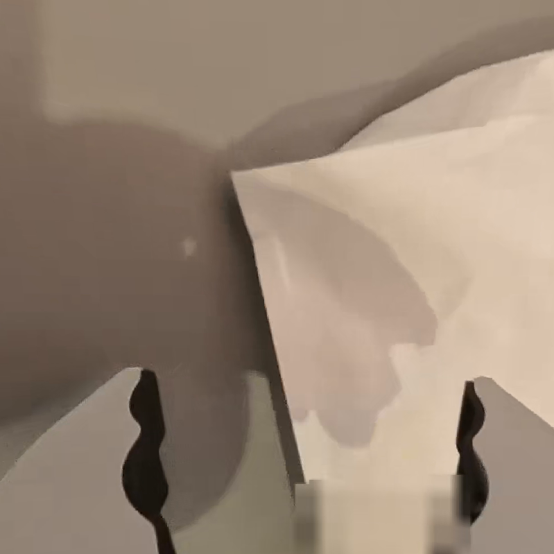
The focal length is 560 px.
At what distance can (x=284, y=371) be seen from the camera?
0.16 m

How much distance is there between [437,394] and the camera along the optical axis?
16.2 centimetres

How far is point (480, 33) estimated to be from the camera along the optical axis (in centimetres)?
18.1

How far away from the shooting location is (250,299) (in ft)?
0.58

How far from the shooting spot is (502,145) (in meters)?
0.15

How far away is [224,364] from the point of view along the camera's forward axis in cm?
17.9

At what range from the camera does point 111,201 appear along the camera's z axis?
0.16 meters

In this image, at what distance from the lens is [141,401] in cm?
11.2

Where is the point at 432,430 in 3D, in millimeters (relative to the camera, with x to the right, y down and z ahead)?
(49, 50, 166)

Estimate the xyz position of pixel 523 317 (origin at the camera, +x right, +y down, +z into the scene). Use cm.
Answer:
(7.1, 1.4, 15.8)

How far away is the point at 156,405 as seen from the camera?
0.385 ft
